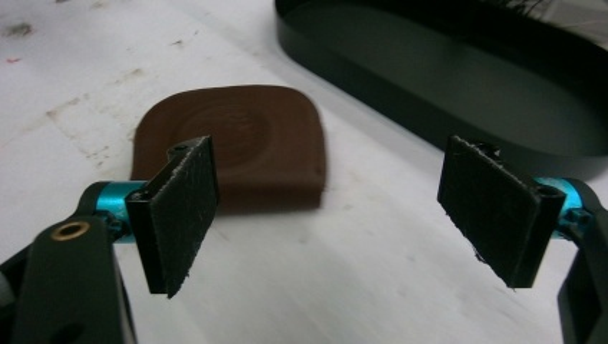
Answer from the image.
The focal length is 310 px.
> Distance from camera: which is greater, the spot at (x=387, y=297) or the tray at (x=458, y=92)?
Between the spot at (x=387, y=297) and the tray at (x=458, y=92), the greater distance from the camera belongs to the tray at (x=458, y=92).
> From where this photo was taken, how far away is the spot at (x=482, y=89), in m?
The distance between the lens and the spot at (x=482, y=89) is 0.246m.
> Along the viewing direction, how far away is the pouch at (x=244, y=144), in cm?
In this image, the depth of the pouch at (x=244, y=144) is roughly 17.0cm.
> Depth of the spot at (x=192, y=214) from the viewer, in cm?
The spot at (x=192, y=214) is at a depth of 9.1cm.
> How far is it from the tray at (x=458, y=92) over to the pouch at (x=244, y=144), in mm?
The distance separating the tray at (x=458, y=92) and the pouch at (x=244, y=144) is roughly 176mm.
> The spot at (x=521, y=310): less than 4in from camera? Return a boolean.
False
